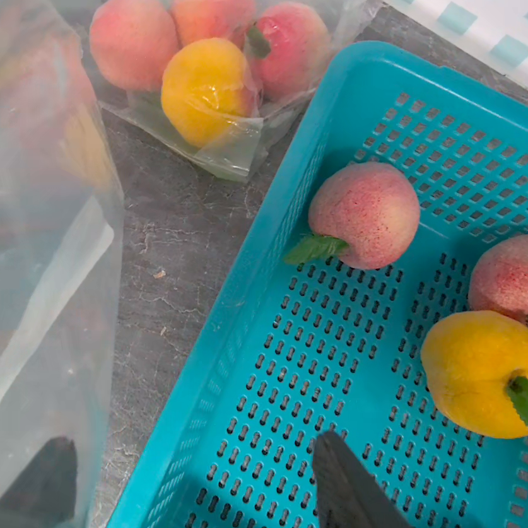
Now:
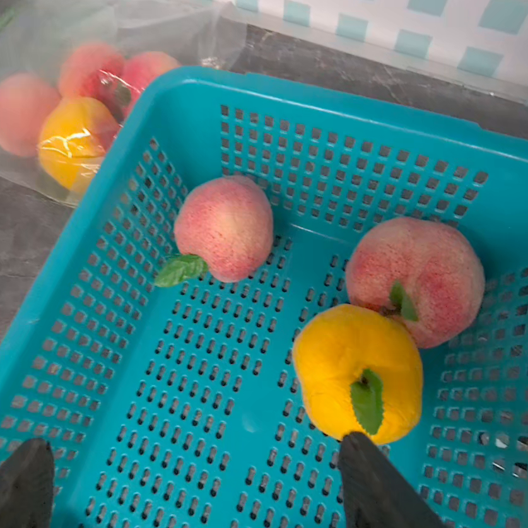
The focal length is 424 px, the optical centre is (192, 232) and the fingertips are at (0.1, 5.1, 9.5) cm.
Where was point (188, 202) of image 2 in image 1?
[343, 184]
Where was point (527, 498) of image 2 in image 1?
out of view
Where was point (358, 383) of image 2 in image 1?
[510, 387]
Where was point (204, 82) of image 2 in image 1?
[397, 66]
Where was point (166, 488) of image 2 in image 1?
[288, 459]
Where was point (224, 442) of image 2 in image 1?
[343, 419]
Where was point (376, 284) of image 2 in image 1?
[524, 297]
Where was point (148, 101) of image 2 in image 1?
[341, 73]
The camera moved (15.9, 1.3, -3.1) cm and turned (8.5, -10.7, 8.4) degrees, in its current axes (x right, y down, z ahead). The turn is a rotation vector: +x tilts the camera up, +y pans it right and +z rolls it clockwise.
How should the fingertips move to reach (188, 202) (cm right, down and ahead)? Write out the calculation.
Match in image 1: (343, 184)
Lens distortion: small
Without the rotation = (343, 184) rotated by (-8.5, 10.7, -8.4) degrees = (433, 216)
Shift in x = 433 − 188 = 245 px
Pixels from centre = 433 − 192 = 241 px
Depth = (focal length × move right − pixels from centre × move ahead) ÷ shift = (424 × 15.9 − 241 × (-3.1)) ÷ 245 = (6741.6 − (-747.1)) ÷ 245 = 7488.7 ÷ 245 = 30.6 cm
Right of the camera ≈ -0.3 cm
Down from the camera ≈ -2.0 cm
Offset = (right, down, depth) − fingertips = (-0.3, -2.0, 30.6) − (0.1, 5.1, 9.5) = (-0.4, -7.1, 21.1) cm
Between the fingers? no
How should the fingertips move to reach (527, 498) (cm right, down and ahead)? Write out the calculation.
Match in image 1: out of view, so can't triangulate
Estimated depth ≈ 17.8 cm
Right of the camera ≈ 14.0 cm
Down from the camera ≈ 10.4 cm
Offset = (right, down, depth) − fingertips = (14.0, 10.4, 17.8) − (0.1, 5.1, 9.5) = (13.9, 5.3, 8.3) cm
Between the fingers? no
